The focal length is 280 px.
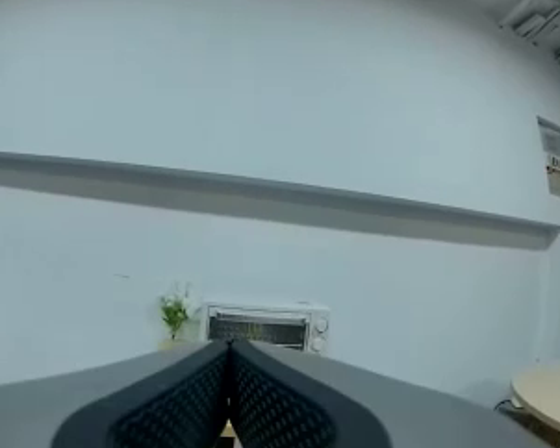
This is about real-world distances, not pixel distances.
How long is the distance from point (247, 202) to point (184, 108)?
52.5 cm

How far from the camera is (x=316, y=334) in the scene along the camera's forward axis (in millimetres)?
915

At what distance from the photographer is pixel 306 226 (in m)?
1.352

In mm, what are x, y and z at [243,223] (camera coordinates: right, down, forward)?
(-167, -4, 1298)

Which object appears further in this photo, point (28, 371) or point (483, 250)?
point (483, 250)

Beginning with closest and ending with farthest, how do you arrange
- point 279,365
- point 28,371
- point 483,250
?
point 279,365
point 28,371
point 483,250

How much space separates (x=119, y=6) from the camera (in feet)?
3.679

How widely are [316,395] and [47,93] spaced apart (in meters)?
1.635

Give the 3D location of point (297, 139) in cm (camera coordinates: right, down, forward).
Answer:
(8.3, -37.2, 121.6)

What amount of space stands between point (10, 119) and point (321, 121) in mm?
1567

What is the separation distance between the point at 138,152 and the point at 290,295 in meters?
0.943

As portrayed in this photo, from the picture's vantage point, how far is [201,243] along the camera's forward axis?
125.0 cm

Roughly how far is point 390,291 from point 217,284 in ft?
2.810

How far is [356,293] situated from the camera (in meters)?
1.364

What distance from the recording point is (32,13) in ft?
3.316

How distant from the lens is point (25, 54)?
3.253 feet

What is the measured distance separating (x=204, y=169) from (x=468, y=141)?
55.47 inches

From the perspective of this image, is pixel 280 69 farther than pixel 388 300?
No

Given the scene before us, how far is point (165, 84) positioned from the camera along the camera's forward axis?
3.703 ft

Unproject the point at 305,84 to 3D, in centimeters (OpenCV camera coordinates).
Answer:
(13.4, -66.3, 125.5)

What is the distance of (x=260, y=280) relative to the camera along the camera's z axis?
1.284 meters

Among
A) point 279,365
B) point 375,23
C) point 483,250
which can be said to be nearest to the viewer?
point 279,365
